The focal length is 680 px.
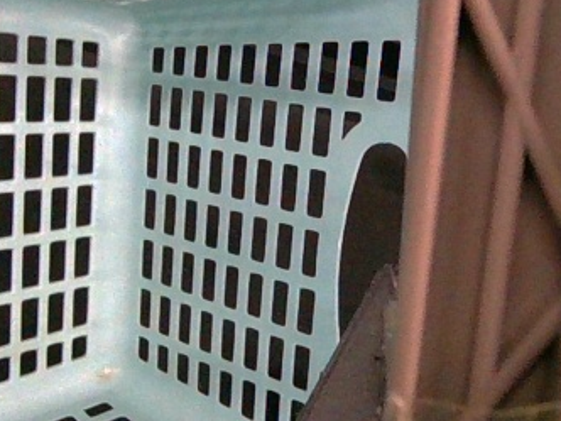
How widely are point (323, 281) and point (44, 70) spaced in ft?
0.535

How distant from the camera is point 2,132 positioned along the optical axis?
322mm

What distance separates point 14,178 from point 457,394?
11.82 inches

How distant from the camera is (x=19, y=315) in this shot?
0.344m

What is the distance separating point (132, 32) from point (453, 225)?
301 millimetres

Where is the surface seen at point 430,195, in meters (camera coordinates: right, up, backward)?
(0.014, 0.001, -0.064)

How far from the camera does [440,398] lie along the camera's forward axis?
0.220 ft

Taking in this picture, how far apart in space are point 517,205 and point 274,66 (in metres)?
0.244

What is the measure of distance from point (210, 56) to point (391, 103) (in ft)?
0.324

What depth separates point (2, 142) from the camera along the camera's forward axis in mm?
323

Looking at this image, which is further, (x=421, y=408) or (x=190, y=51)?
(x=190, y=51)

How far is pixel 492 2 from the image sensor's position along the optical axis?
6.3 centimetres

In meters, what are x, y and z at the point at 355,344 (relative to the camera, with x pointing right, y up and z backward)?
(0.010, -0.017, -0.085)

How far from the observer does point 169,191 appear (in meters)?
0.351

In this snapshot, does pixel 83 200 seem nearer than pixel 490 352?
No

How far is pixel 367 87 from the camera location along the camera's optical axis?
26.7cm

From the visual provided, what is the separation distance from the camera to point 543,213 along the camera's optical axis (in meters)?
0.065

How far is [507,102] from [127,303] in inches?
13.34

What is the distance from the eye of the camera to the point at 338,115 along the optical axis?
10.94 inches

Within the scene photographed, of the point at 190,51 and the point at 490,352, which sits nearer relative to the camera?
the point at 490,352

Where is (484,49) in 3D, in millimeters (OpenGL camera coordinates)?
(20, 16, -63)
